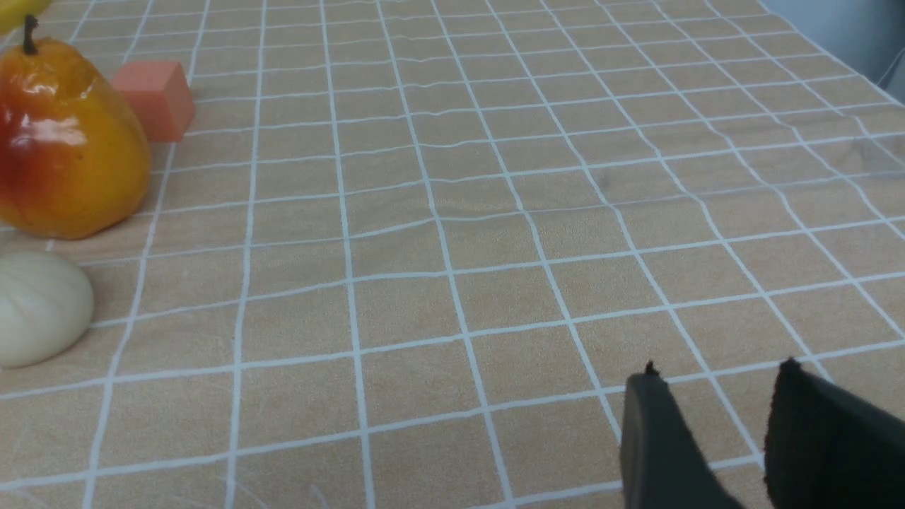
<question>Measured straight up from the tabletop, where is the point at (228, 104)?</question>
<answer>It's 0 millimetres up.</answer>
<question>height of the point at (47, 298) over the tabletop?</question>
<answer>Its height is 25 millimetres.</answer>
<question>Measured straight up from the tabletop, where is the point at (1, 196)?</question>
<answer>Its height is 36 millimetres.</answer>
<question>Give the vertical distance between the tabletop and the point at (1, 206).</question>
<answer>Its height is 30 millimetres.</answer>
